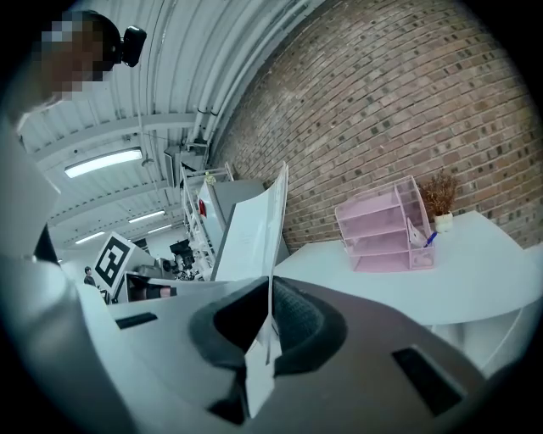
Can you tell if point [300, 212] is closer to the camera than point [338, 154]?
no
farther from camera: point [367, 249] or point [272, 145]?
Point [272, 145] is more distant.
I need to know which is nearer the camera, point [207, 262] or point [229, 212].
Point [229, 212] is in front.
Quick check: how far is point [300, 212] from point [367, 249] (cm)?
I get 68.8 centimetres.
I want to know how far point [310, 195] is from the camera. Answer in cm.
About 93.7 centimetres.
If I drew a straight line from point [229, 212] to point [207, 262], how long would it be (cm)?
~157.1 centimetres
